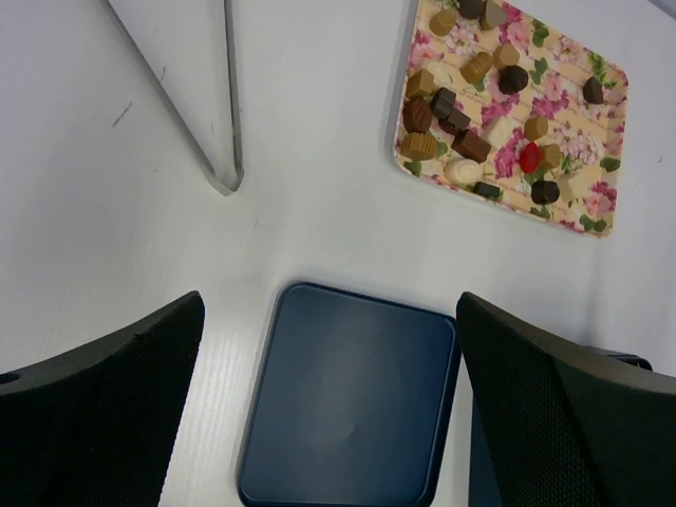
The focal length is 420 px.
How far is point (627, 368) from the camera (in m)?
0.085
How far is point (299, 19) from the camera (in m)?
0.359
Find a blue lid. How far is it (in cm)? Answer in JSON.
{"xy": [349, 425], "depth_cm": 36.1}
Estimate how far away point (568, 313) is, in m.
0.463
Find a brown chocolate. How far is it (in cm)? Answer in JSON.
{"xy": [418, 147], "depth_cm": 36.7}
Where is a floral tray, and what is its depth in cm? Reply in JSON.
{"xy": [587, 131], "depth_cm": 48.4}
